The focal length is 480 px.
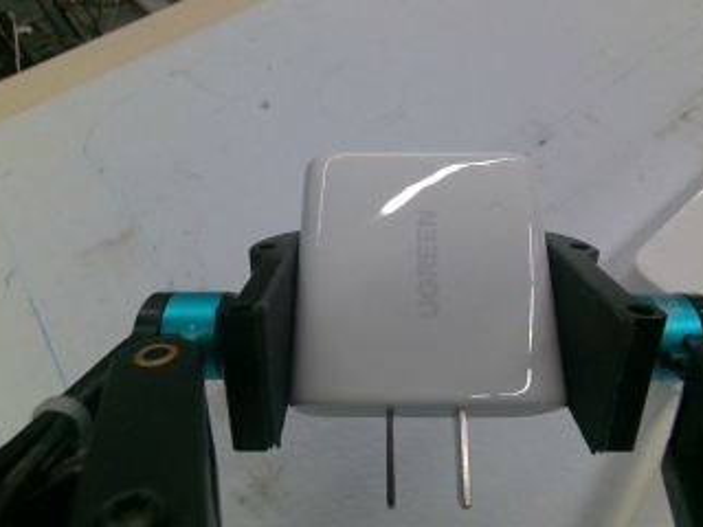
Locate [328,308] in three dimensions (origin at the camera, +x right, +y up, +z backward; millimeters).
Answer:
(-4, -7, -75)

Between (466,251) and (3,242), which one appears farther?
(3,242)

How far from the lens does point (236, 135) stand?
26.1 centimetres

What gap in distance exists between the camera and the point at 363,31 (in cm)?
29.7

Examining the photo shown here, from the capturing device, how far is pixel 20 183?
26.1 cm

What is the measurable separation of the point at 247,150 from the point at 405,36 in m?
0.124

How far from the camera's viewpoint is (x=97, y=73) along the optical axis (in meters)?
0.327

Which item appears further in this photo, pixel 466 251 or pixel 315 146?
pixel 315 146

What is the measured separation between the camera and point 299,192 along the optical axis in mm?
235

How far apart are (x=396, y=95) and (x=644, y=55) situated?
14.2 centimetres

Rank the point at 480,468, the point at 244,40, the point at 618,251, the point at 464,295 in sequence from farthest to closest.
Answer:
1. the point at 244,40
2. the point at 618,251
3. the point at 480,468
4. the point at 464,295

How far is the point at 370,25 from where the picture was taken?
300 mm

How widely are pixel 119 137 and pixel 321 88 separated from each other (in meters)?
0.116

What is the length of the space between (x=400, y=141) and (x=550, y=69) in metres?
0.099

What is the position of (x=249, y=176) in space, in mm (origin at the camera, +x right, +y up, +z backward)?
(-51, 44, -244)

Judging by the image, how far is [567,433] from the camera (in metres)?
0.164

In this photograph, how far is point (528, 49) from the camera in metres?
0.271

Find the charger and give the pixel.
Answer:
(420, 286)
